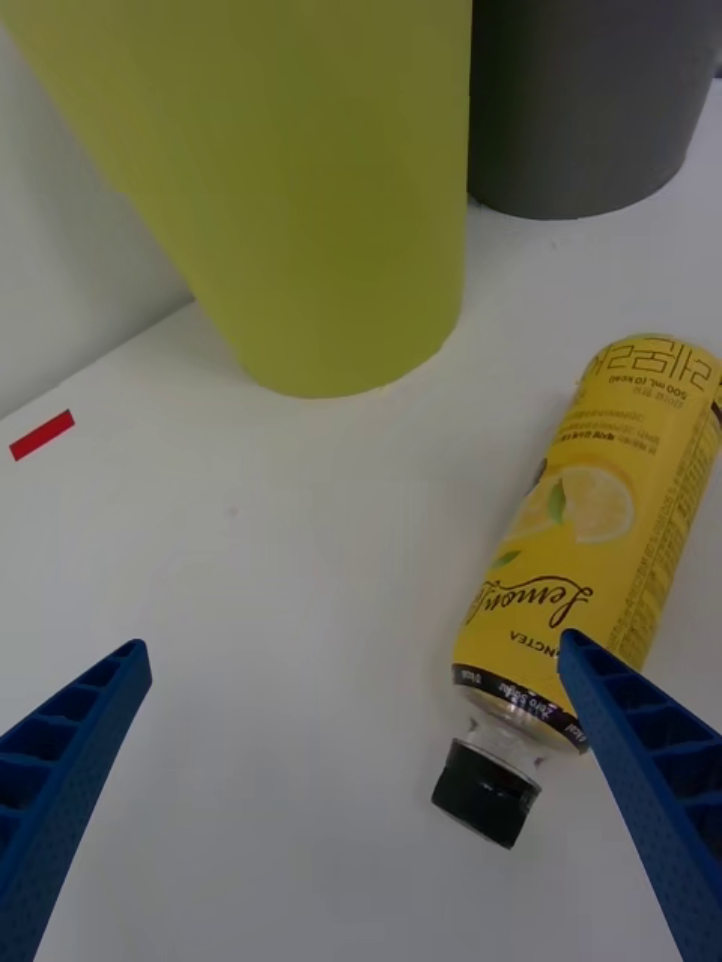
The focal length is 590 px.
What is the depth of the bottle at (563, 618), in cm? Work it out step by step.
Physical span: about 20.2 cm
Opposite edges: (467, 824), (692, 346)
Span in pixels = sqrt((692 - 467)^2 + (824 - 346)^2) = 528 px
Depth = focal length * physical span / span in pixels = 590 * 20.2 / 528 = 22.6 cm
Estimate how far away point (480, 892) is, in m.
0.210
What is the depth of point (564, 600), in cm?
19.7
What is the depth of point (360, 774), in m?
0.239
